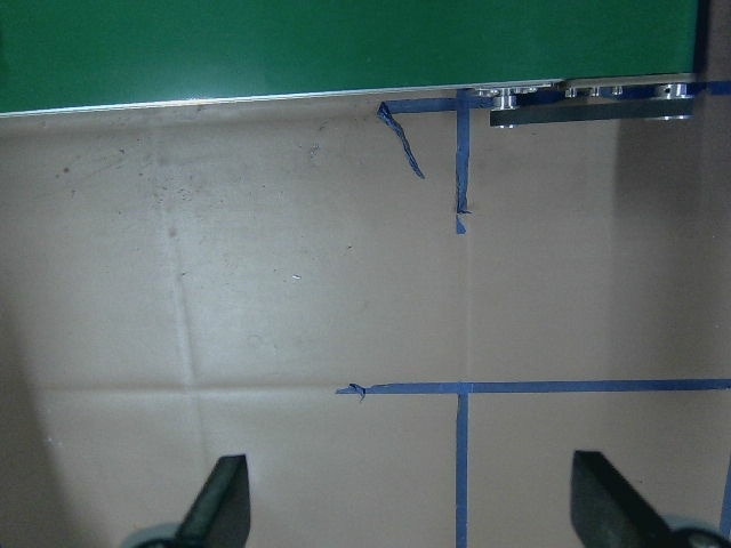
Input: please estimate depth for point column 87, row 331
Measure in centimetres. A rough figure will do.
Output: 48 centimetres.
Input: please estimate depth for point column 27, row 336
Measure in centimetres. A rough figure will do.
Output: 49 centimetres.
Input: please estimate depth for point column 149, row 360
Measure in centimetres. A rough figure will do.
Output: 49 centimetres.
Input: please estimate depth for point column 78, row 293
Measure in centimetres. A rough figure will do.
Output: 48 centimetres.
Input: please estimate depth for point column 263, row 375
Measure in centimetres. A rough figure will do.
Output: 48 centimetres.
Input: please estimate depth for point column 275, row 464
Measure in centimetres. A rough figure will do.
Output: 50 centimetres.
